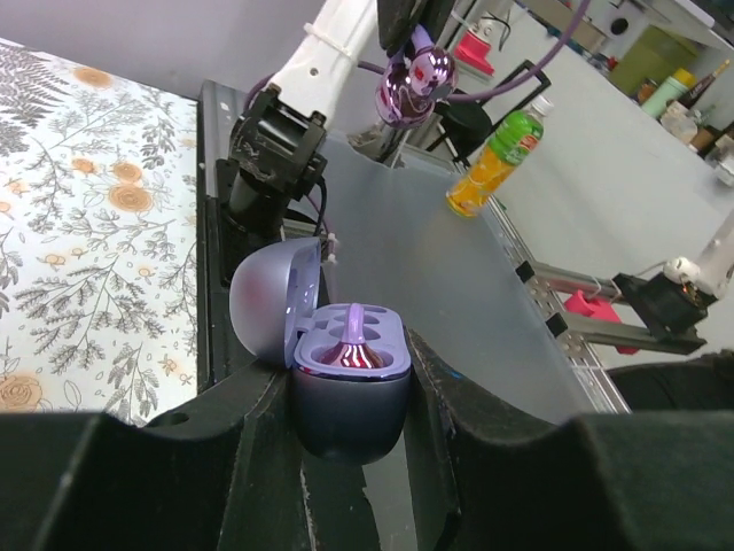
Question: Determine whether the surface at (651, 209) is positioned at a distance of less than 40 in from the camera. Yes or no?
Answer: no

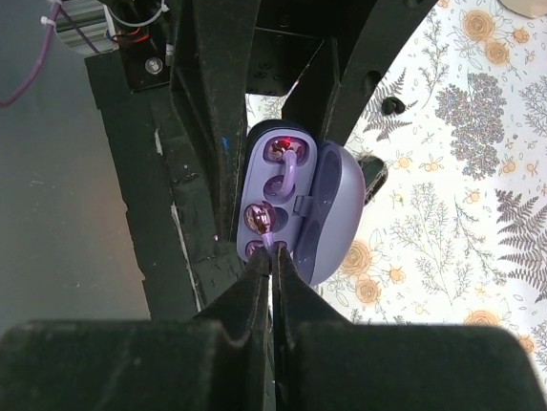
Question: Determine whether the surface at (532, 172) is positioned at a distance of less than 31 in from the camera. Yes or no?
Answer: yes

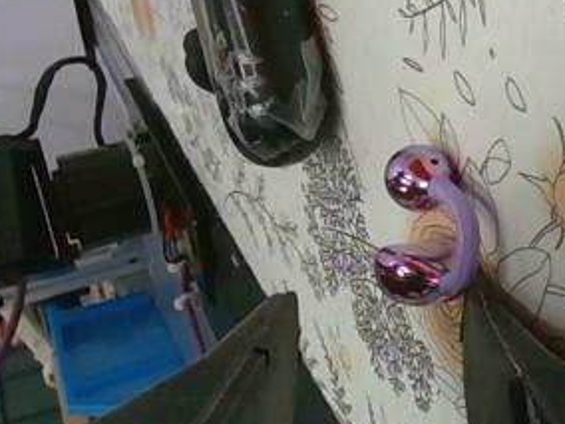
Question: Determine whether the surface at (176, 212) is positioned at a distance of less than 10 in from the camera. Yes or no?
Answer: no

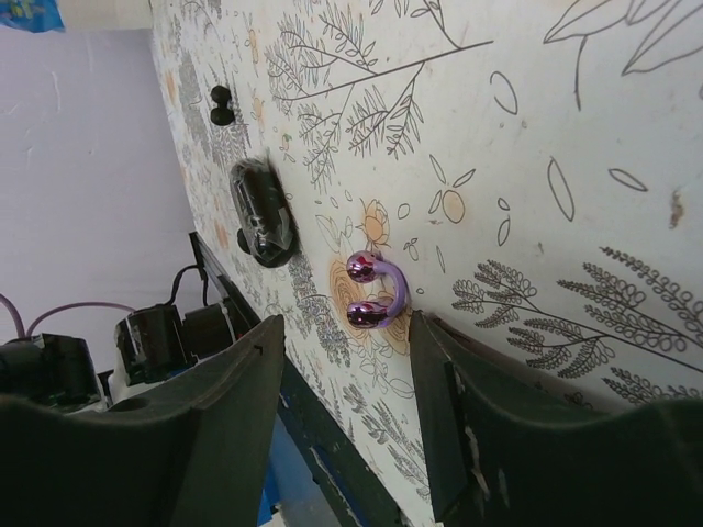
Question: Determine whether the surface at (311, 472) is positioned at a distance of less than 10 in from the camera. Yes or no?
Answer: no

